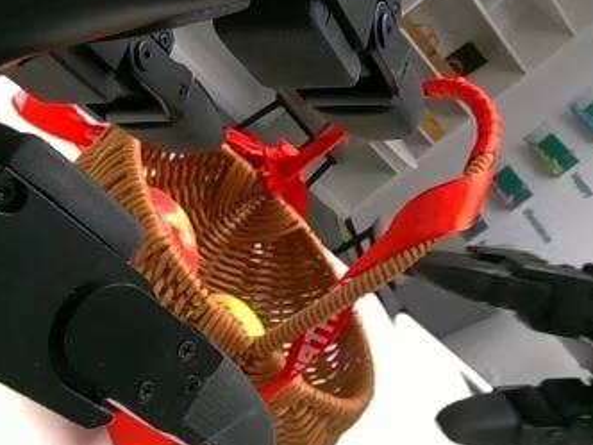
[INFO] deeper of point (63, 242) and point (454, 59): point (454, 59)
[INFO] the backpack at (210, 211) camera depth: backpack not found
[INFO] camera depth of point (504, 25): 162.6 inches
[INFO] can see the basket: true
